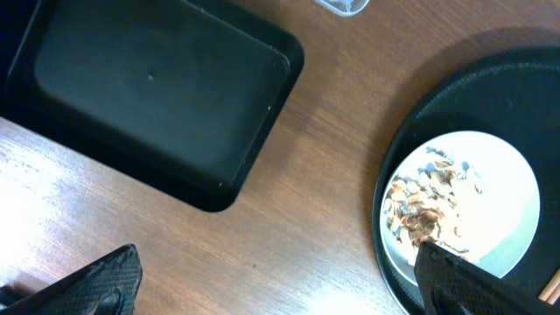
Scanning sideways across the image, starting from which edge, right or left, would the bowl located at 477,151 turn up later?
left

Poking the bowl located at 477,151 so it moves toward the image's vertical centre line: left or right side?
right

Which half of the picture would contain the part of the black tray located at 496,100, right or left, after a flip that keeps the top and bottom edges where they are?
left

